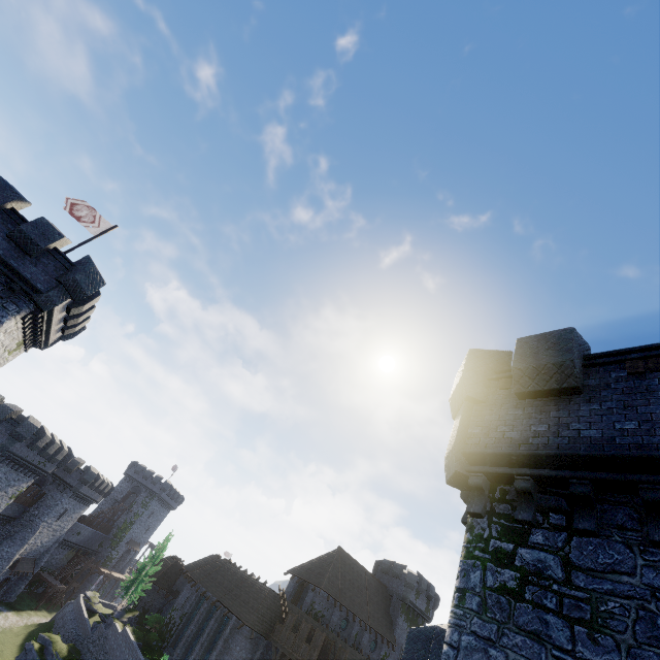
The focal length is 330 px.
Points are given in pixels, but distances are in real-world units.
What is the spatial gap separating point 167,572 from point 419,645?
166 ft

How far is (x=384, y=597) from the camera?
46562 mm

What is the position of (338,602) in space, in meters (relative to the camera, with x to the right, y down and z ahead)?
(1.04, 32.49, 39.31)

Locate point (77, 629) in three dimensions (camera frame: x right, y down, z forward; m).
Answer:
(-29.97, 35.60, 39.22)

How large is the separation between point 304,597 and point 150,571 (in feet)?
66.1

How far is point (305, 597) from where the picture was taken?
39.0 metres

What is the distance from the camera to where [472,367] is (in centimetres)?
965

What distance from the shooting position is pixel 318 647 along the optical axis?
2639 cm

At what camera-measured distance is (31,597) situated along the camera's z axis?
50719 mm

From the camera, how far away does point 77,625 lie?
4019 centimetres

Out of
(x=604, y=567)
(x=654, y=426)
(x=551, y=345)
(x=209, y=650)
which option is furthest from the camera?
(x=209, y=650)

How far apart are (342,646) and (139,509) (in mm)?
53433

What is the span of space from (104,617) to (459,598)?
174ft

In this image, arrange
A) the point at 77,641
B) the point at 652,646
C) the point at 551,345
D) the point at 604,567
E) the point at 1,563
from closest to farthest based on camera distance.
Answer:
the point at 652,646, the point at 604,567, the point at 551,345, the point at 77,641, the point at 1,563

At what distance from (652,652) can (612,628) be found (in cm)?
44

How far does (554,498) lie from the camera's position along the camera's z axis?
6.57 meters

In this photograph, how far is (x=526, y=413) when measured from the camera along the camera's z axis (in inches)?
309

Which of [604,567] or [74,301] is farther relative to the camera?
[74,301]

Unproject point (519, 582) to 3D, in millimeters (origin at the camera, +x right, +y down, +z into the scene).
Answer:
(3400, 4531, 5930)

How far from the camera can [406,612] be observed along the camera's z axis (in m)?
45.9

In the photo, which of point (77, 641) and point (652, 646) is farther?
point (77, 641)

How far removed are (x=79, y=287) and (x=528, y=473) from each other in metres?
21.3

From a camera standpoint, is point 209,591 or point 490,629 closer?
point 490,629
